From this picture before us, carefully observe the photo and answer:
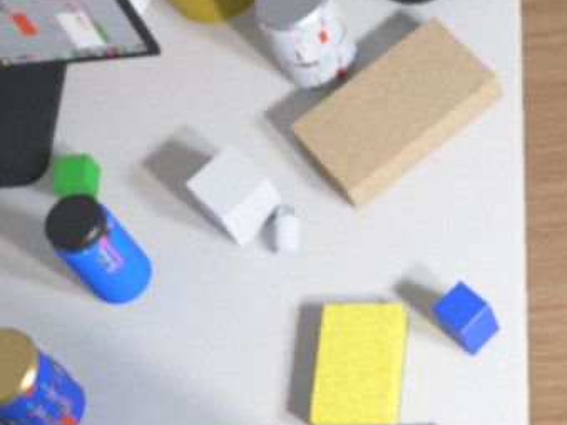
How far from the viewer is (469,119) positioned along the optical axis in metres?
1.379

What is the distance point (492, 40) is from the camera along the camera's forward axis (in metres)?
1.423

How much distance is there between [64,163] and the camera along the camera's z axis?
1.461 meters

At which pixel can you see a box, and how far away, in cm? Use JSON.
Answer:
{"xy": [397, 112], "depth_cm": 137.2}

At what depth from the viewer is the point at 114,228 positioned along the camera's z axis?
4.354ft

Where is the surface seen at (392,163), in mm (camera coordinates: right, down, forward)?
(100, -45, 1354)

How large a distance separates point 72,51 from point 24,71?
0.531 ft

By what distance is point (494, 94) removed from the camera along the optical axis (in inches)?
54.14

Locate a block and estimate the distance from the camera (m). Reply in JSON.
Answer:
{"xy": [467, 318], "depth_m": 1.232}

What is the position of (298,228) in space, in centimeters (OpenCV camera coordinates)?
(1.4, 1.5, 137.3)

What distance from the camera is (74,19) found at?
1.373 m

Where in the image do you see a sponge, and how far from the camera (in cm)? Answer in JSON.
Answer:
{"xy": [360, 365], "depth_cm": 126.8}

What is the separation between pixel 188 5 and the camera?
4.975 ft

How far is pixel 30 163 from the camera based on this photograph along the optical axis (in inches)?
59.22
